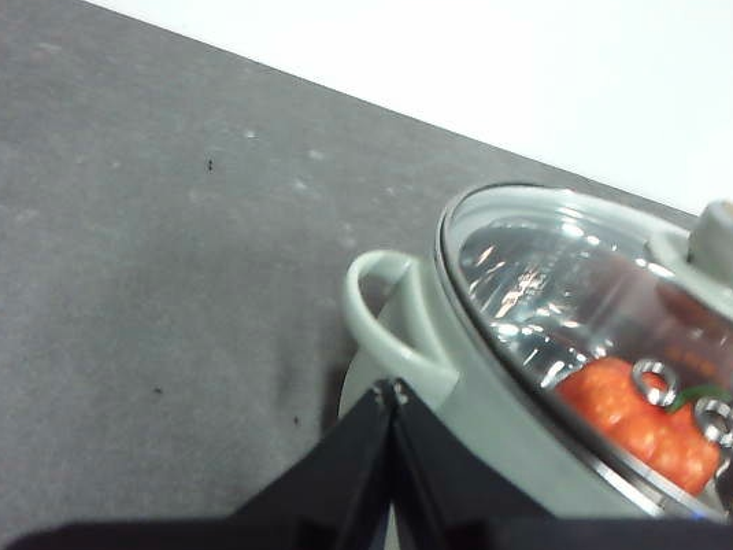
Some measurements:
Please report the distance between the lens and the pumpkin at <633, 417>. Report lengths in cm. Tell me briefly.
I'd say 28.0 centimetres.

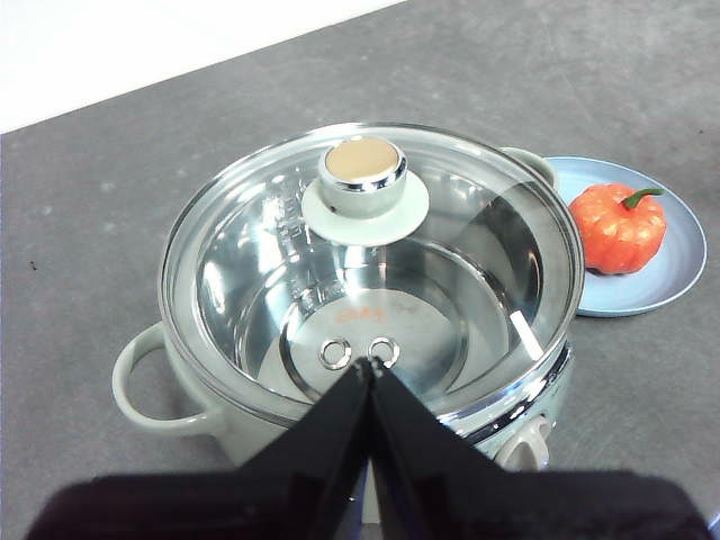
Please report the distance between the lens and point <138, 62>. Report lengths in cm. Tell me briefly.
I'd say 71.1 centimetres.

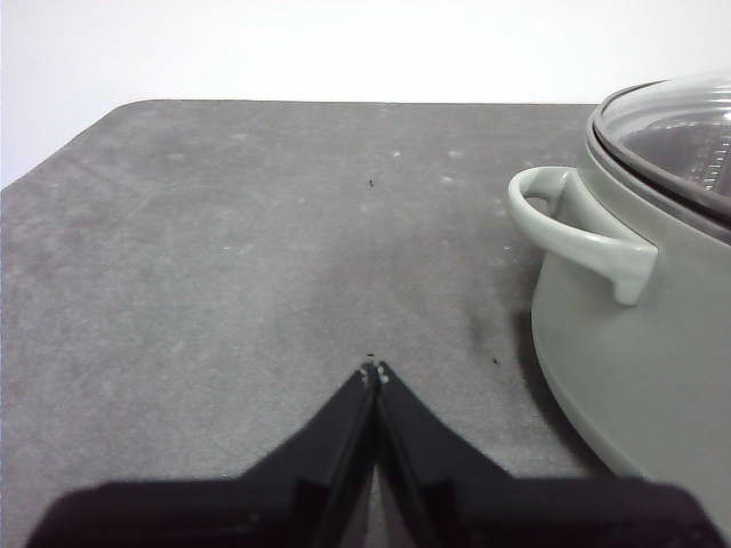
Please report the distance between the lens and point <573, 425>. Report lengths in cm. Tell me briefly.
I'd say 24.5 centimetres.

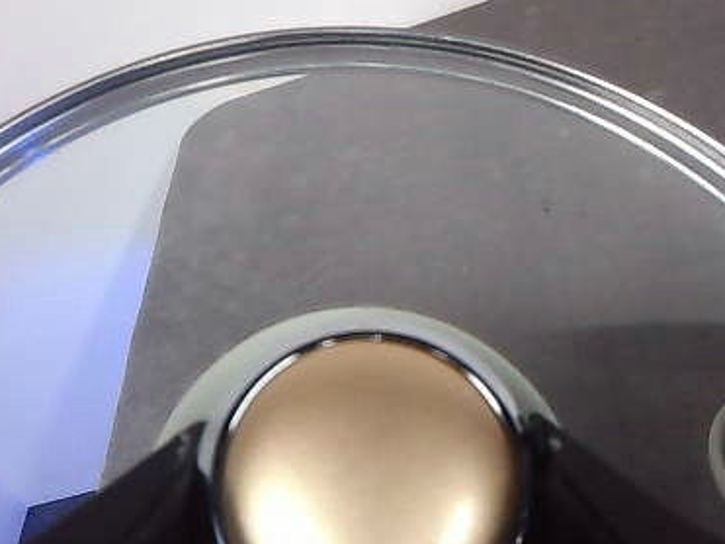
Please report the distance between the lens and point <643, 94>. Report lengths in cm. Tell me briefly.
I'd say 69.2 centimetres.

